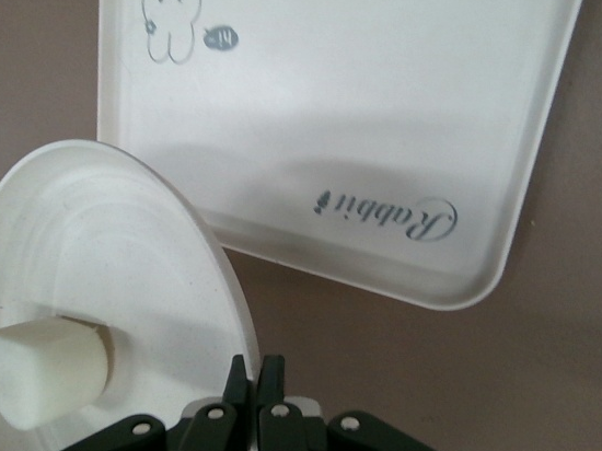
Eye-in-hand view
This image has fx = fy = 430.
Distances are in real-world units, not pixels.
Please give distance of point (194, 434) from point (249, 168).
21.0 centimetres
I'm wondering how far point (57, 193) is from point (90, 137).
17.4 centimetres
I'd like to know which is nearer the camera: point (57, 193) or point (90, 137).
Point (57, 193)
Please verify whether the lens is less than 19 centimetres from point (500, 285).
No
